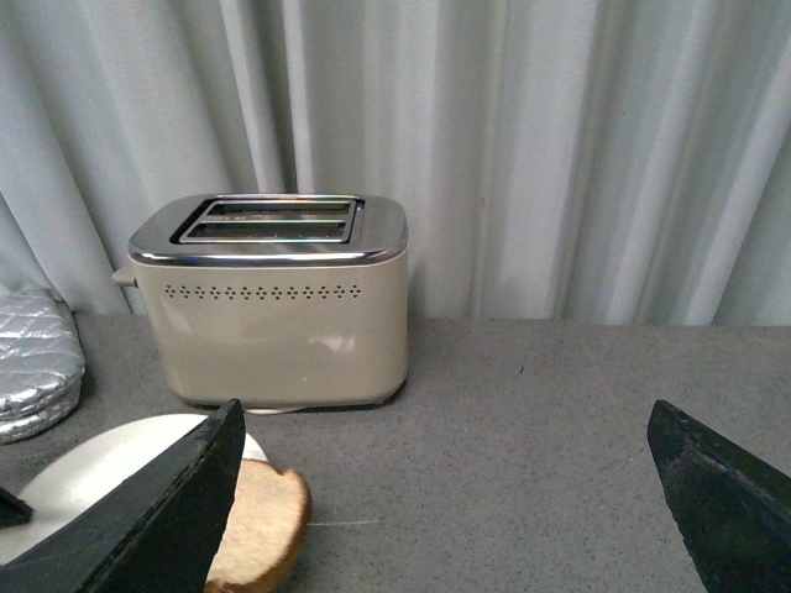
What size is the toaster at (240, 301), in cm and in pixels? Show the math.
Real size ≈ 23.6 cm
Opposite edges: (143, 301), (407, 301)
Size in pixels = 407 - 143 = 264 px
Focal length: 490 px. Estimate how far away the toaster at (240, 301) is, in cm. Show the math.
Distance from the camera = focal length * real size / size in pixels = 490 * 23.6 / 264 = 43.8 cm
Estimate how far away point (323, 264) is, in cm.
40.7
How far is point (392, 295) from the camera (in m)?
0.442
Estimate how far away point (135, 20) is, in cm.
48.1
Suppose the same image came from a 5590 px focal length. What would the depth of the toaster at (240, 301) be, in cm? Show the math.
Distance from the camera = focal length * real size / size in pixels = 5590 * 23.6 / 264 = 499.7 cm
